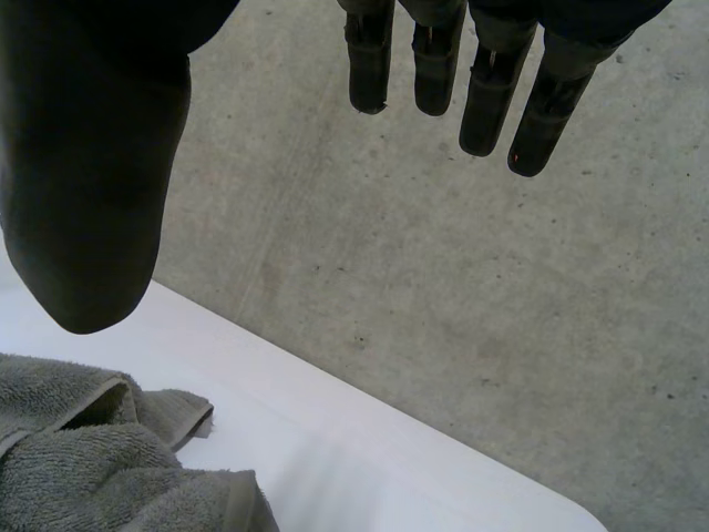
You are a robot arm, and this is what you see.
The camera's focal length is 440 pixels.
What distance is the spot at pixel (330, 428) from the camera at? Reply in plain English. Depth: 591 mm.
I'm trying to figure out if the spot at pixel (29, 339) or the spot at pixel (401, 376) is closer to the camera. Which? Reply in plain English. The spot at pixel (29, 339) is closer to the camera.
Would the spot at pixel (368, 128) be more than 1000 mm from the camera in this shot? no
If you stretched a string from the spot at pixel (612, 509) straight to the spot at pixel (330, 428), how long would it be? Reply in plain English. My estimate is 447 mm.
If I'm looking through this camera, how far away is the spot at pixel (612, 509)? Reply in plain English. 648 mm from the camera.
Kindly provide the distance between the spot at pixel (450, 114) and the spot at pixel (29, 339). Reply in plain English. That's roughly 615 mm.
Is the gap between the camera and the spot at pixel (406, 308) smaller than 400 mm? no
Camera distance of the spot at pixel (450, 114)? Reply in plain English. 633 mm.
